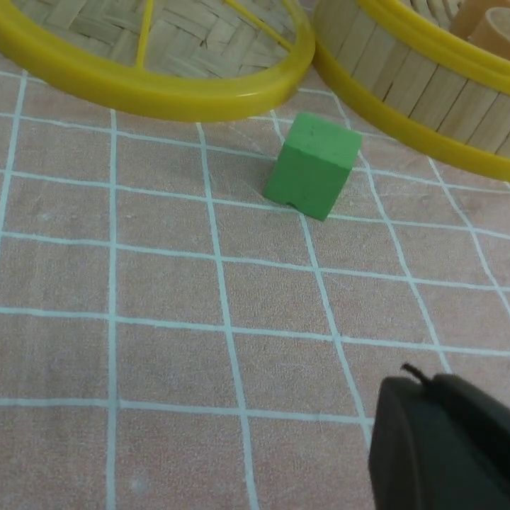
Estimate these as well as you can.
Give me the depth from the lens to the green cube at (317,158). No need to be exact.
30cm.

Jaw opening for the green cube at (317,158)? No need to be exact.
3cm.

